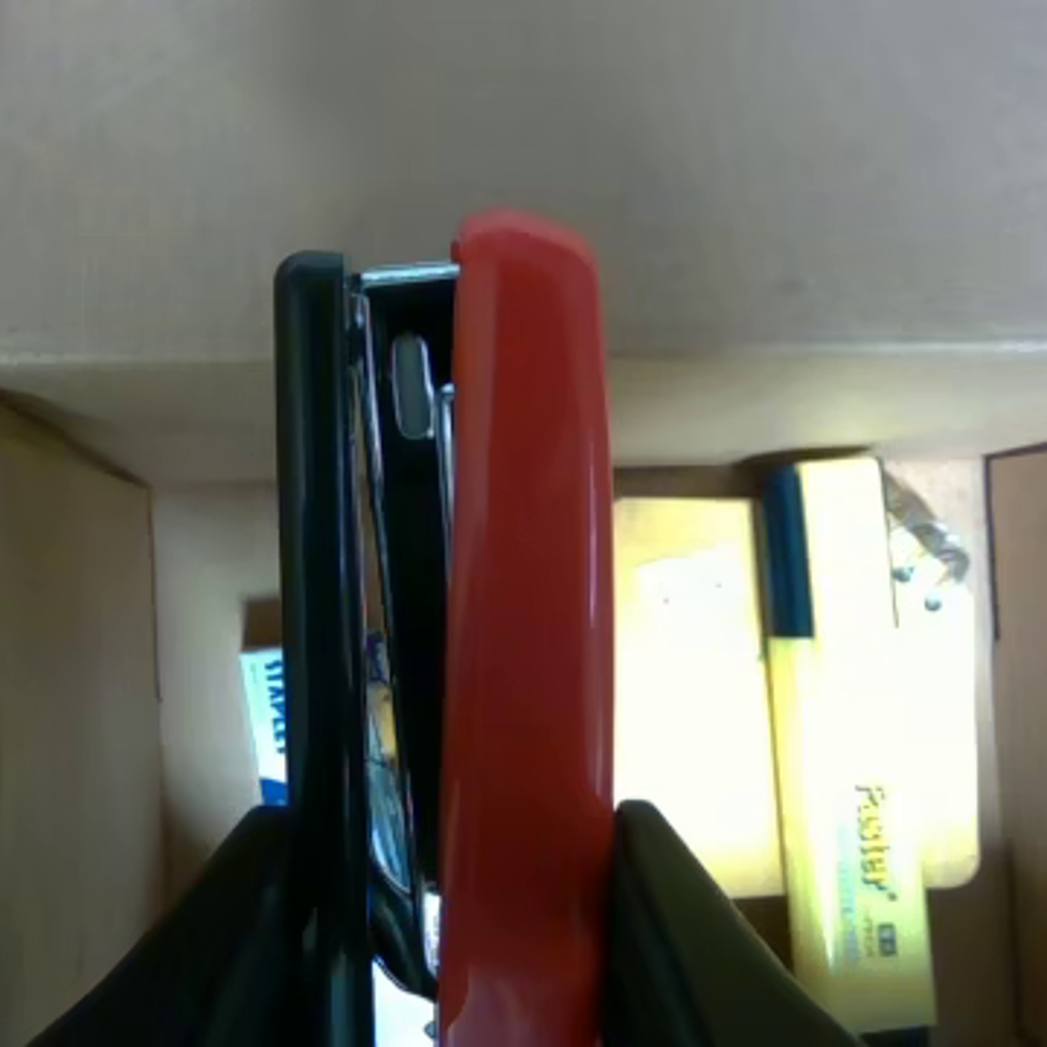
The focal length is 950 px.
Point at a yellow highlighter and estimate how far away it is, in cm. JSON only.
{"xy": [839, 673], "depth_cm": 17.5}
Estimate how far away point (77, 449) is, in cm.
13.4
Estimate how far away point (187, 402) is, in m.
0.11
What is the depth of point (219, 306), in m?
0.09
